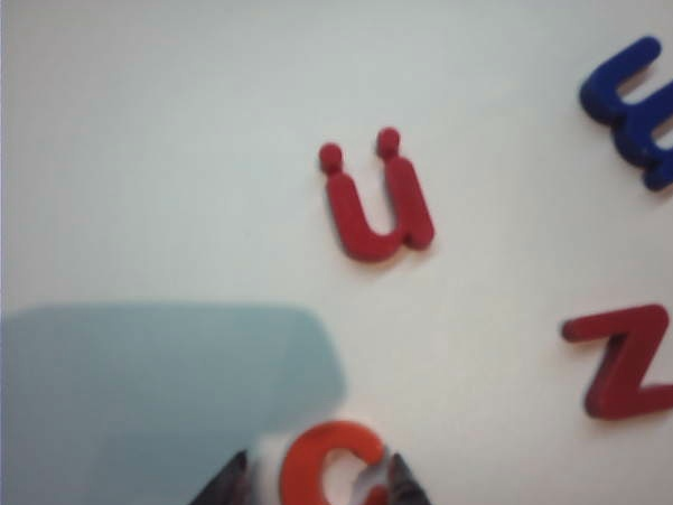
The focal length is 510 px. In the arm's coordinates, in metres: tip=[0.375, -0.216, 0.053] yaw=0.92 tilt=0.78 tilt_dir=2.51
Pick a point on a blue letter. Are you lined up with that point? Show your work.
Blue letter: at (655, 112)
Spot straight below the gripper: (323, 467)
Offset right in the picture ≈ 0.077 m
Offset up in the picture ≈ 0.082 m
Picture right, in the arm's axes = (cos(yaw), sin(yaw)) = (cos(0.92), sin(0.92)) = (0.606, 0.796)
Picture up, in the arm's axes = (-sin(yaw), cos(yaw)) = (-0.796, 0.606)
Move = offset right × picture right + offset up × picture up = 0.077 × (0.606, 0.796) + 0.082 × (-0.796, 0.606) = (-0.019, 0.111) m
Target = tip + move = (0.375, -0.216) + (-0.019, 0.111) = (0.356, -0.105) m
Length of the move = √((-0.019)² + 0.111²) = 0.113 m
Lined up (within 0.02 m)? 0.113 ≥ 0.02, so no
